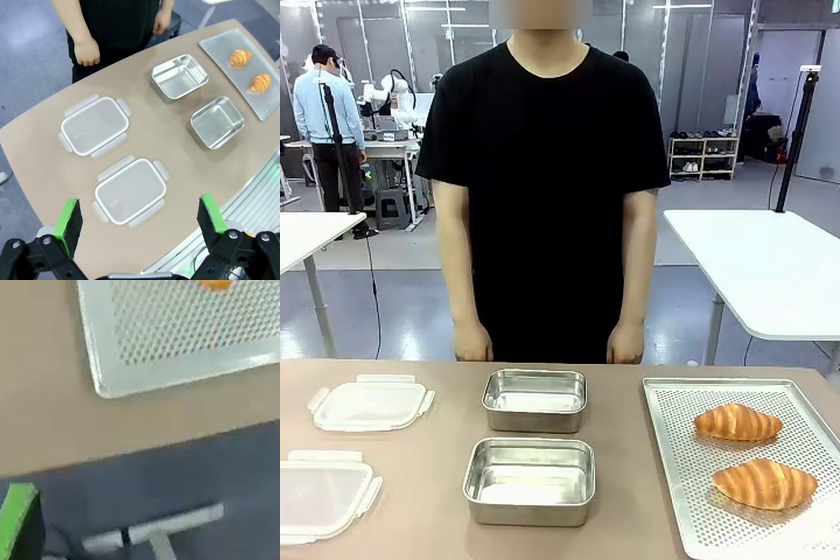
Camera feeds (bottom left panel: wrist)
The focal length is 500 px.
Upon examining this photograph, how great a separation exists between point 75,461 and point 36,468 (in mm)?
40

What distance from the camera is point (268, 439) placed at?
169.4 cm

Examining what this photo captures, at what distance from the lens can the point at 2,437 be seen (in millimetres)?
477

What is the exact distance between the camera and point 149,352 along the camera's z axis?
0.466m

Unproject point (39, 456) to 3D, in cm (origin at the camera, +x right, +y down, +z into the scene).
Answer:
(-10.1, 3.9, 49.6)

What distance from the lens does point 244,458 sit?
5.607 ft

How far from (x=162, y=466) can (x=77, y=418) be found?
1187mm

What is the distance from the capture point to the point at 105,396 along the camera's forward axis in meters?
0.464

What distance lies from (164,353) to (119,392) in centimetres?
5.7

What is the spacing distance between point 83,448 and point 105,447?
0.023 meters

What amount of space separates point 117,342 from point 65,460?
0.441 feet

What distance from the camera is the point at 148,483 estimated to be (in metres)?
1.675

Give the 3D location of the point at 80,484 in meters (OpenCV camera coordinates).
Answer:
(-0.196, 0.215, 1.630)

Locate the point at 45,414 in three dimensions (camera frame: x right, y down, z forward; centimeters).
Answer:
(-9.0, -0.4, 47.5)

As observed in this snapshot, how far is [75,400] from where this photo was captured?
1.560 ft

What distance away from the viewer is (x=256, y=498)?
5.940 feet

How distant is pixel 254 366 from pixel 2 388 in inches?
9.69

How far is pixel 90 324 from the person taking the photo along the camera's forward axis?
44.0 cm
